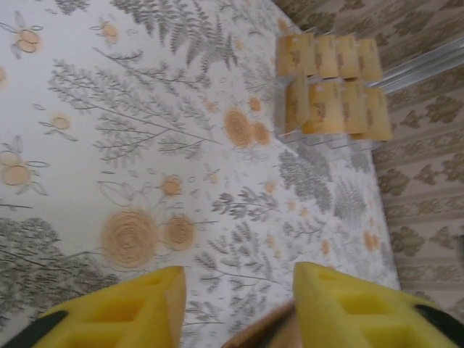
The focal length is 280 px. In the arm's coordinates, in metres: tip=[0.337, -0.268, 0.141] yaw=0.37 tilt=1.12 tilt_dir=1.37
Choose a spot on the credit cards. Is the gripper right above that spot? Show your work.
Credit cards: at (330, 87)
Going straight down, the gripper lands at: (89, 287)
Gap right in the image ≈ 0.248 m
Gap up in the image ≈ 0.261 m
Image right, in the arm's axes = (cos(yaw), sin(yaw)) = (cos(0.37), sin(0.37)) = (0.932, 0.362)
Image up, in the arm's axes = (-sin(yaw), cos(yaw)) = (-0.362, 0.932)
Move = gap right × image right + gap up × image up = 0.248 × (0.932, 0.362) + 0.261 × (-0.362, 0.932) = (0.137, 0.333) m
New position = tip + move = (0.337, -0.268) + (0.137, 0.333) = (0.474, 0.065) m
Distance to move = √(0.137² + 0.333²) = 0.360 m
Lined up (within 0.02 m)? 0.360 ≥ 0.02, so no
